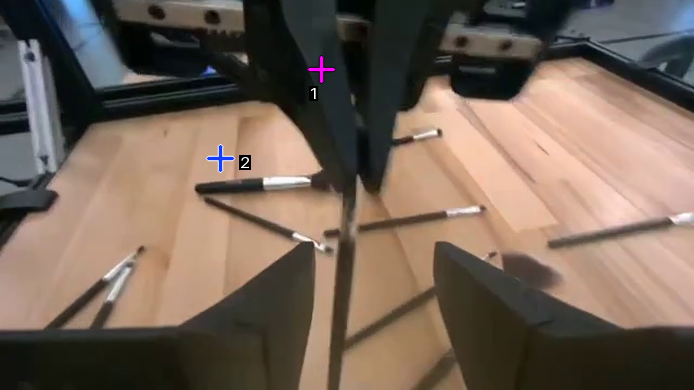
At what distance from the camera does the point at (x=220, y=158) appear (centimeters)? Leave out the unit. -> 38.6
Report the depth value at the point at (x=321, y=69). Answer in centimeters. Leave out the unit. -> 10.4
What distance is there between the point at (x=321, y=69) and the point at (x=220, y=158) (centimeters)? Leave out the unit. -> 31.0
